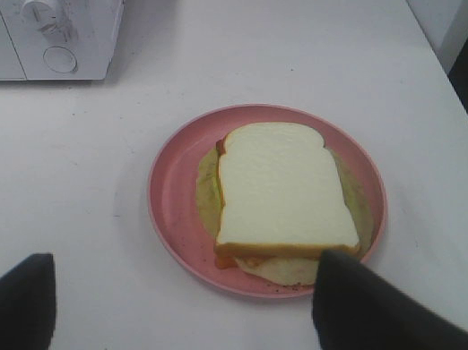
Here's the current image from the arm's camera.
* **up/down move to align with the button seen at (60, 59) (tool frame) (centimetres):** 0.7 up
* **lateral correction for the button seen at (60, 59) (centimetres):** 13.0 to the left
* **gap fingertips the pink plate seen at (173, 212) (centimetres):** 29.5
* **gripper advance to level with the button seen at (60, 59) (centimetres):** 41.3
